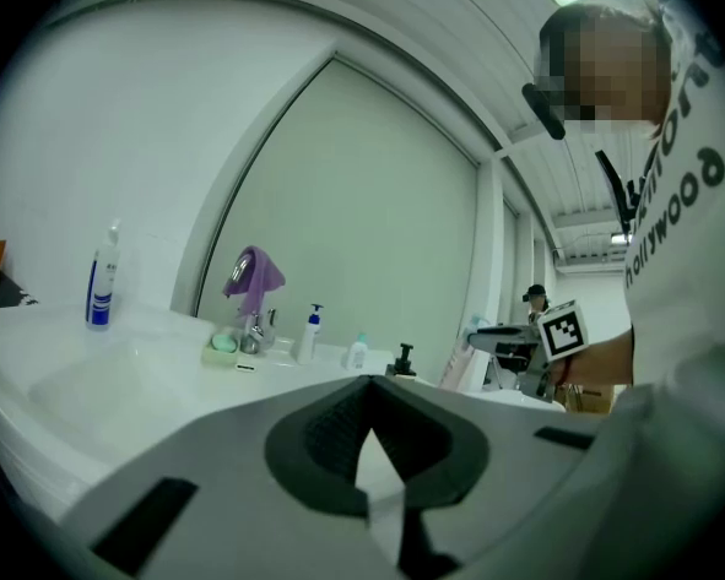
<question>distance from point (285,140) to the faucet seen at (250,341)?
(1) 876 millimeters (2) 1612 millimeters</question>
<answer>1</answer>
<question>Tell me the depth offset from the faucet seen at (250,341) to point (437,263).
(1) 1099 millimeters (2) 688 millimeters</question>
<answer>2</answer>
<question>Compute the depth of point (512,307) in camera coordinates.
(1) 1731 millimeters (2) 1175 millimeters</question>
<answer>1</answer>
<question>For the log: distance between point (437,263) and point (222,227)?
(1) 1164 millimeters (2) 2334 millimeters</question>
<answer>1</answer>
